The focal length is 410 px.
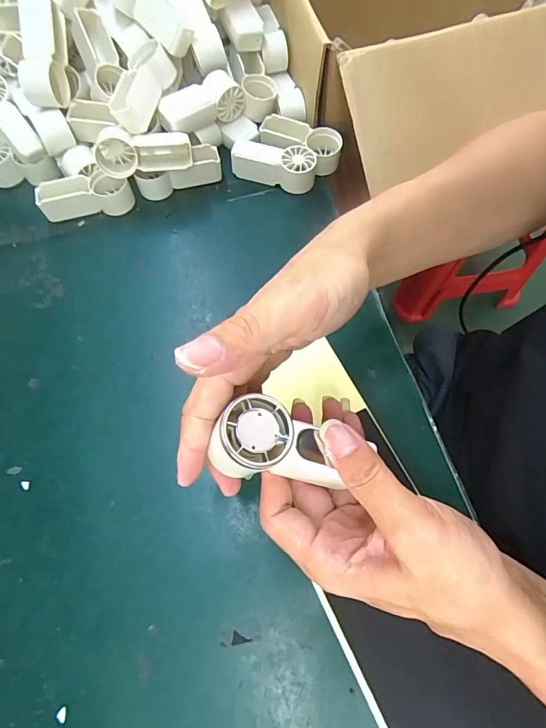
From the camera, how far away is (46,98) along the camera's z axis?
1.306 ft

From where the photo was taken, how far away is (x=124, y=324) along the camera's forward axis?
1.295 feet

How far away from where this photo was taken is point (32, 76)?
0.389 metres

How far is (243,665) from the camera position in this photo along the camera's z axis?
0.300 metres

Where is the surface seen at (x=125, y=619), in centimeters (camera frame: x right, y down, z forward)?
(-10.8, 18.6, 30.8)

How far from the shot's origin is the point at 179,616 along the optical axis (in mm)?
309

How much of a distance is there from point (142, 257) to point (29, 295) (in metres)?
0.116

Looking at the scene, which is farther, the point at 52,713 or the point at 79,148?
the point at 79,148

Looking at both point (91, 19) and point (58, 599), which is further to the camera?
point (91, 19)

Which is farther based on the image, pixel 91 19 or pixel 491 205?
pixel 91 19

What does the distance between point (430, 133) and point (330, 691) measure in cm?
49.3

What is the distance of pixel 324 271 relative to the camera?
200mm

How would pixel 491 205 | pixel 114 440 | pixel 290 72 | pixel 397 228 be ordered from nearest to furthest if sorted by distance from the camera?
pixel 397 228, pixel 491 205, pixel 114 440, pixel 290 72

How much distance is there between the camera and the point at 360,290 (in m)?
0.203

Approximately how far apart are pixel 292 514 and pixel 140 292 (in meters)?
0.274

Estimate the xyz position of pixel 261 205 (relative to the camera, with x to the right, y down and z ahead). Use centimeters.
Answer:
(-1.3, -17.6, 44.7)

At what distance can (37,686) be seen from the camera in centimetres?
29.4

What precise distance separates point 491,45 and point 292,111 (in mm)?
199

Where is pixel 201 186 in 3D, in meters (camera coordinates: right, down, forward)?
(-0.080, -0.198, 0.450)

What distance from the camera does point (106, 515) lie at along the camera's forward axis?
333 millimetres

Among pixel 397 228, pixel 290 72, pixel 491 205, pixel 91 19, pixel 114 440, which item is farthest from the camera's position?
pixel 290 72

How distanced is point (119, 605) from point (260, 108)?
49.0 centimetres

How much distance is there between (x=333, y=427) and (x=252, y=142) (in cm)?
35.1
